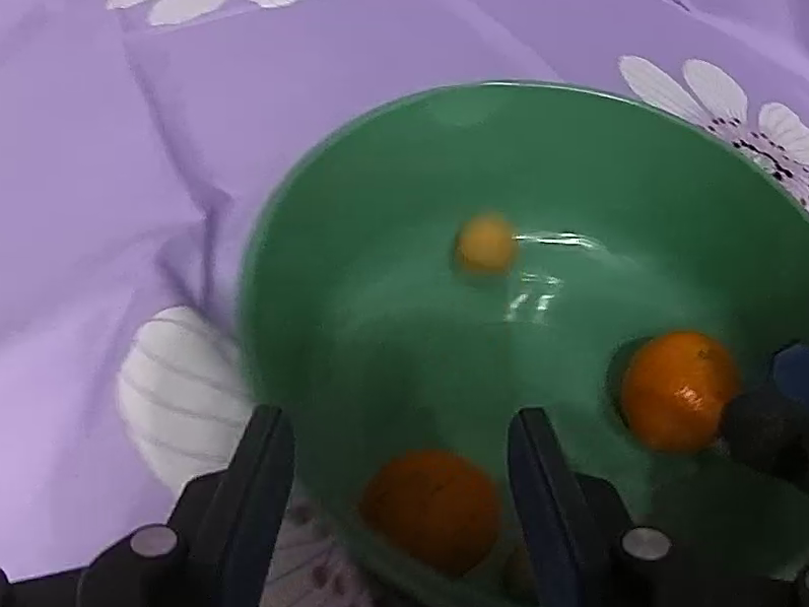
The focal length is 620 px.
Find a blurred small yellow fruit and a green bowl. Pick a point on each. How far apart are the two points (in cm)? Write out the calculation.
Blurred small yellow fruit: pixel (485, 243), depth ≈ 25.5 cm
Green bowl: pixel (508, 94), depth ≈ 24.1 cm
Offset across the image ≈ 6.0 cm
Depth offset = 25.5 - 24.1 = 1.4 cm
Distance = √(offset across the image² + depth offset²) = √(6.0² + 1.4²) = 6.2 cm
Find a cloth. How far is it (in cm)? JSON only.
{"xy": [51, 111], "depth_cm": 33.2}
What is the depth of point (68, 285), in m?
0.233
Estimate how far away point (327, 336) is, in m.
0.226
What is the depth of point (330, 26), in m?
0.409
